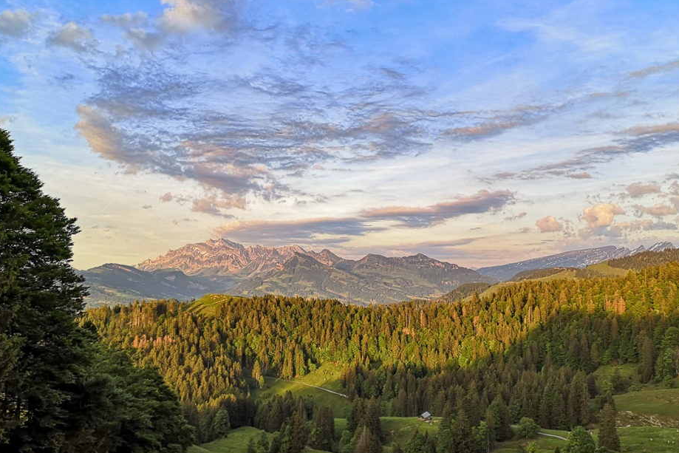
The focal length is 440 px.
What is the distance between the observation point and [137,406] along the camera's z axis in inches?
2178

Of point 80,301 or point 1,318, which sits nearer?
point 1,318

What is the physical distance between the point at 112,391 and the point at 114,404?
2.32m

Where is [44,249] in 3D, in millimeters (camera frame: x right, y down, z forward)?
(-27799, 2180, 41857)

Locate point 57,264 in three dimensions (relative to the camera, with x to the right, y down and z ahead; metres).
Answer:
(-27.46, 3.69, 43.15)

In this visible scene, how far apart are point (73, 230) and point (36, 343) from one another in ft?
39.9

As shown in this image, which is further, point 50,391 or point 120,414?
point 120,414

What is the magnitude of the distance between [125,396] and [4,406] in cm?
1358

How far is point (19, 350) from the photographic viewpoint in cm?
3592

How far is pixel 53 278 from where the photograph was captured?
4197 centimetres

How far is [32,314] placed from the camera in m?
39.2

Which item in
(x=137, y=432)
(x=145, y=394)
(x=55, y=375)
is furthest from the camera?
(x=145, y=394)

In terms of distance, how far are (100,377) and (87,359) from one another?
2.51m

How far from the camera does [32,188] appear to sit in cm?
4302

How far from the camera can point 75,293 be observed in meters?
43.7

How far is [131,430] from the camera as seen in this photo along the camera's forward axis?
53859 millimetres

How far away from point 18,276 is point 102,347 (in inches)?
1056

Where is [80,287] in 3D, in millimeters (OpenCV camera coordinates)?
(-26333, 6176, 44975)

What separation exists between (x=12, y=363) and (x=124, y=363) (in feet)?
117

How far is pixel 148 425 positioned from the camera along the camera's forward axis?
5412 cm

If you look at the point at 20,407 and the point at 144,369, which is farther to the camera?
the point at 144,369

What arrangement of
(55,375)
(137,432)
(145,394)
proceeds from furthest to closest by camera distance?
(145,394), (137,432), (55,375)

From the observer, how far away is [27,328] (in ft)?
128
